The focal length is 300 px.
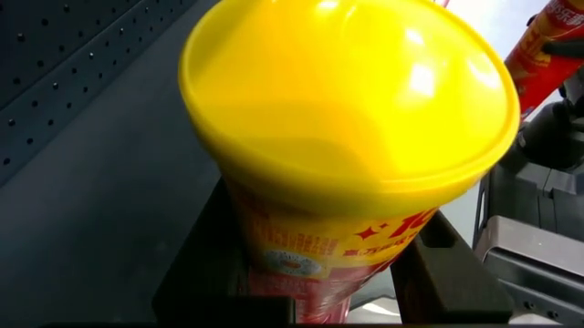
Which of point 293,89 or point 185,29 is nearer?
point 293,89

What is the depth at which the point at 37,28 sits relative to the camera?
0.261 meters

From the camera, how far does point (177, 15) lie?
1.445 feet

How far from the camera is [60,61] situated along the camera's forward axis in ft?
0.947

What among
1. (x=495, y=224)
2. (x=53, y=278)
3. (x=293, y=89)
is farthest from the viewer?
(x=495, y=224)

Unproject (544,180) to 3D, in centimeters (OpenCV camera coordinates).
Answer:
(37.9, 1.7, 45.0)

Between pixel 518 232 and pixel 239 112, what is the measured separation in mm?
467

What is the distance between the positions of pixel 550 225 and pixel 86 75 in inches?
23.93

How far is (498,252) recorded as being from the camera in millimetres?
385

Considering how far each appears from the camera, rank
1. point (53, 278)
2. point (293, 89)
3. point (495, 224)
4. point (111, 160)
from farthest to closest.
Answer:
1. point (495, 224)
2. point (111, 160)
3. point (53, 278)
4. point (293, 89)

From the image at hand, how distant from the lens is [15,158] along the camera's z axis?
0.271m

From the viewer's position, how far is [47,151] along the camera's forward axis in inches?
11.45

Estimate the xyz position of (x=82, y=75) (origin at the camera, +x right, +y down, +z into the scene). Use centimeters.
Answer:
(-22.1, -10.0, 31.5)

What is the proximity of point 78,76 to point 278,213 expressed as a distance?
0.352 m

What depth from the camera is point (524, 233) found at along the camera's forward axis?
1.290 ft

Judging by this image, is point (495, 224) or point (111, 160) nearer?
point (111, 160)

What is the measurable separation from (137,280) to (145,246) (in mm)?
27

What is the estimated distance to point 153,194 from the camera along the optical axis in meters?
0.275

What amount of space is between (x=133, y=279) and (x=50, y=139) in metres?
0.176

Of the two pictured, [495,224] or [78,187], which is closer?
[78,187]

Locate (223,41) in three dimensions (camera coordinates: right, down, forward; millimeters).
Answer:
(-14, -27, 63)

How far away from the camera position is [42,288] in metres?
0.225

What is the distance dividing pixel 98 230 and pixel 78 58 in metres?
0.183
